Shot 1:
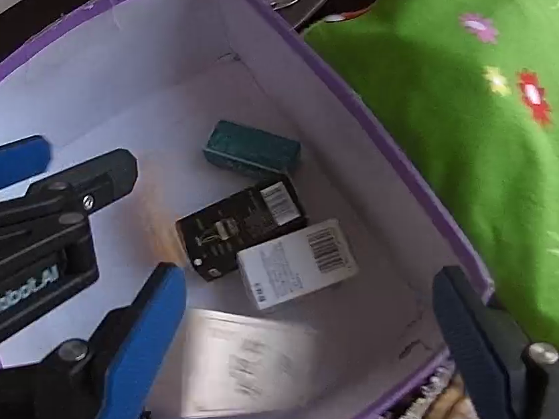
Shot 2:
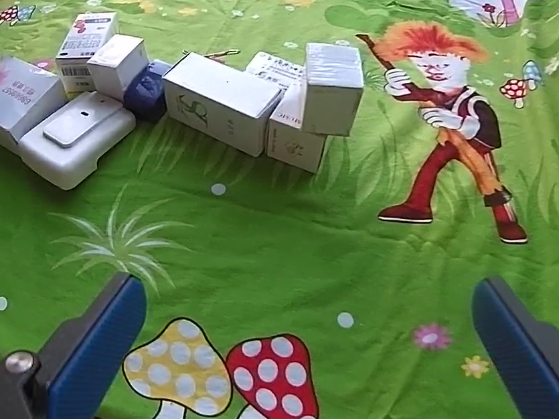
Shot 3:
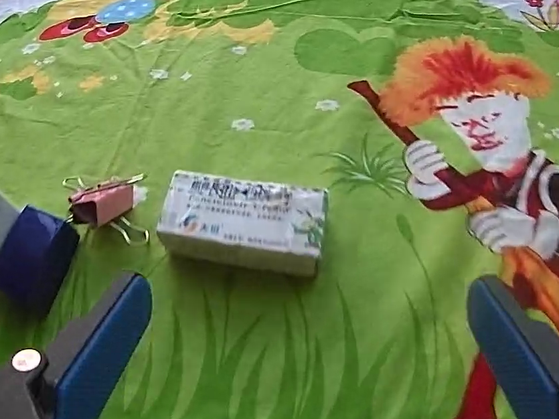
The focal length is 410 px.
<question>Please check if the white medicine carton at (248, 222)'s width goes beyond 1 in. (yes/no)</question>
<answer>yes</answer>
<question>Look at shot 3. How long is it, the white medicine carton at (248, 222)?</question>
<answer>2.8 in</answer>
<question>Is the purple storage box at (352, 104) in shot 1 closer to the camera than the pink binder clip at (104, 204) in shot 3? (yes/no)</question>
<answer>no</answer>
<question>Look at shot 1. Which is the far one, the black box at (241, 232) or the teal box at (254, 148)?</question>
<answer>the teal box</answer>
